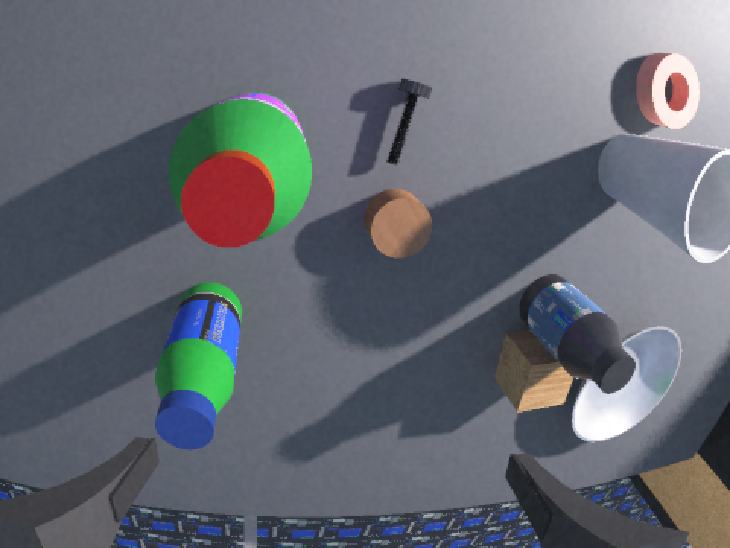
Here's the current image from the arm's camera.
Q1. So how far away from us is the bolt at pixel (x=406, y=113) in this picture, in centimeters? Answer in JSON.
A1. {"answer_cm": 25.7}

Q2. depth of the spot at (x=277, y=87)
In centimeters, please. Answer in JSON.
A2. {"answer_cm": 24.8}

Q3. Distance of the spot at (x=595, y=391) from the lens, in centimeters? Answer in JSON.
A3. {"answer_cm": 41.3}

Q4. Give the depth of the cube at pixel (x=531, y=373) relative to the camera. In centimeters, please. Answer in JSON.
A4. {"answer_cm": 32.0}

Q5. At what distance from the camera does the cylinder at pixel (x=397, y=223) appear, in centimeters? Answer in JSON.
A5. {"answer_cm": 27.3}

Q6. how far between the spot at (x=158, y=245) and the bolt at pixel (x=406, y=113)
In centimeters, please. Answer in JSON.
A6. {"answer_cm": 18.1}

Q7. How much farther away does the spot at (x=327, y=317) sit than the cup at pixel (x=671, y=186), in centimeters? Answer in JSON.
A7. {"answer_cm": 9.5}

